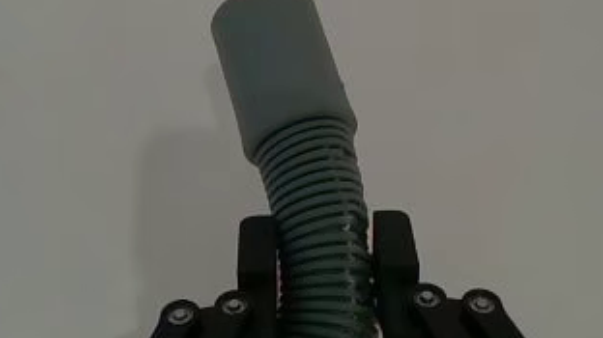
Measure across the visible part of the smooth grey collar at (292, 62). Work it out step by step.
Actual span ~ 2.6 cm
Endpoints: (226, 81), (330, 52)
Span in the image = sqrt((330 - 226)**2 + (81 - 52)**2) = 108 px
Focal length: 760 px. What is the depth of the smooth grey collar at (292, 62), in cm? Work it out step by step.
Depth = focal length * actual span / span in the image = 760 * 2.6 / 108 = 18.3 cm
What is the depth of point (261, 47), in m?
0.179
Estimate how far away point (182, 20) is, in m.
0.322
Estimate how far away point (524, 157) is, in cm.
30.7
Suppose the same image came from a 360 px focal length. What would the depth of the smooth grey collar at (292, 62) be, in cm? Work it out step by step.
Depth = focal length * actual span / span in the image = 360 * 2.6 / 108 = 8.7 cm
